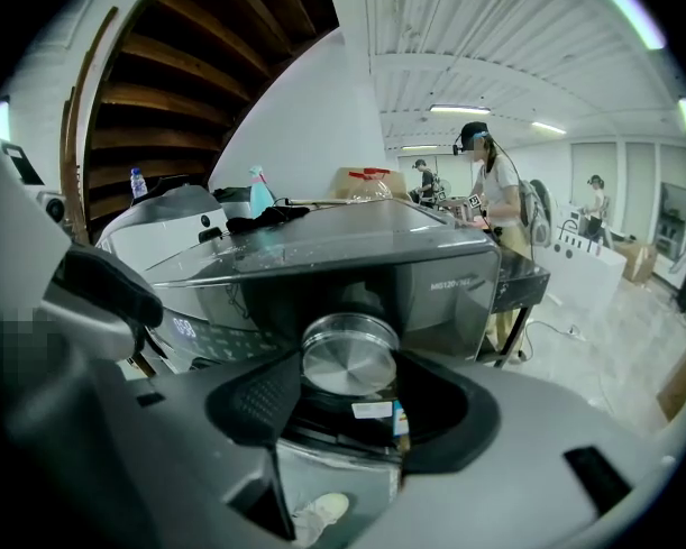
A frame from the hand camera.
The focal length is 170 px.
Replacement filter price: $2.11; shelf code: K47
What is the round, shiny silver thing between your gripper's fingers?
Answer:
It is a metal control knob on the front of an appliance.
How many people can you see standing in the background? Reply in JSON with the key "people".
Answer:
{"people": 3}
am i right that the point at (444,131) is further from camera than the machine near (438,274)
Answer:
Yes
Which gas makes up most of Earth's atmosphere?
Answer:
Nitrogen
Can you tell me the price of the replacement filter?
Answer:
The replacement filter costs $2.11.
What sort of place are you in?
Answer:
A bright indoor room with white walls
